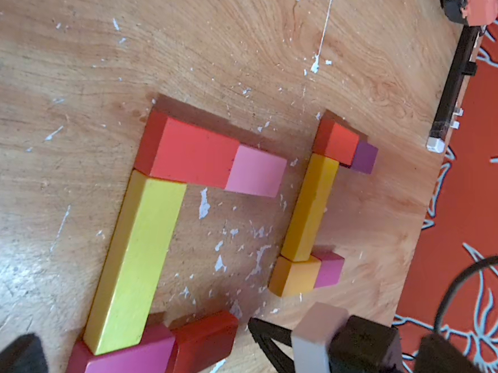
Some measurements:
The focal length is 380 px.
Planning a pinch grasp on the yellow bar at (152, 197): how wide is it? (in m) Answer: I'd put it at 0.031 m.
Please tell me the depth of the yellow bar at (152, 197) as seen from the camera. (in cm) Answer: I'd estimate 19.6 cm.
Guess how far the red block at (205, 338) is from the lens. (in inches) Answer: About 10.3 in.
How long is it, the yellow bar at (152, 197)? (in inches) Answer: Estimated 3.5 in.
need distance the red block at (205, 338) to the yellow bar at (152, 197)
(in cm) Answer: Roughly 12.2 cm.
